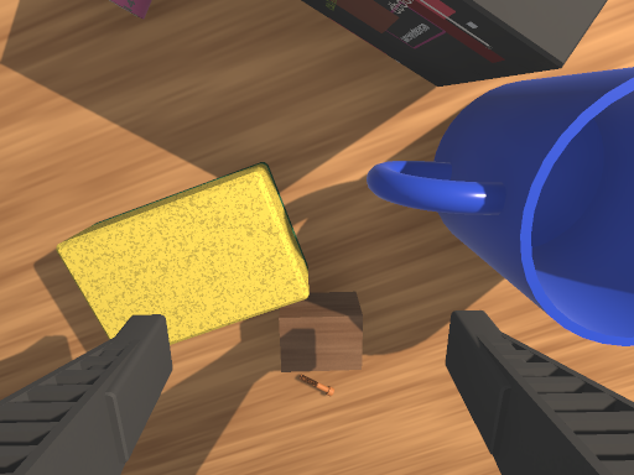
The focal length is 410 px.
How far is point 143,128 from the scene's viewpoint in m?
0.177

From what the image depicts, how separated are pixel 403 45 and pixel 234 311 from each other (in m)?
0.120

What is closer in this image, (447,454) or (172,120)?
(172,120)

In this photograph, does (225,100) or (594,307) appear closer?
(594,307)

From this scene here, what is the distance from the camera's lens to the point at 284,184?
0.187m

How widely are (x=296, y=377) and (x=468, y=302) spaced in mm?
99

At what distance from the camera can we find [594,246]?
0.173 meters

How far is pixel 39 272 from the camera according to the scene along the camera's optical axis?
0.196 m

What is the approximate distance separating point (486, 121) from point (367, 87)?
53mm

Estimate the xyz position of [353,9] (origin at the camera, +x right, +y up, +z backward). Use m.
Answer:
(0.012, 0.076, -0.135)

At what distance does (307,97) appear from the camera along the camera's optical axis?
6.91 inches

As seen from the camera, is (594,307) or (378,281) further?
(378,281)

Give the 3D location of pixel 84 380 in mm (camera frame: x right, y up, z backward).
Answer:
(-51, -31, -89)

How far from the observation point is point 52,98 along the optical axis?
0.172 m

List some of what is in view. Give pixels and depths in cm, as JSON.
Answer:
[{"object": "block", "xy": [322, 333], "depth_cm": 18.2}, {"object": "mug", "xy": [568, 202], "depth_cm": 18.9}, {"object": "bolt", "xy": [317, 385], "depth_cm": 21.6}, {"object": "sponge", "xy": [192, 257], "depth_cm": 16.1}]

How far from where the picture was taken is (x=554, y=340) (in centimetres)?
21.7

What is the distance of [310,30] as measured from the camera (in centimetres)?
16.8

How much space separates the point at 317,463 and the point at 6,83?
0.802ft
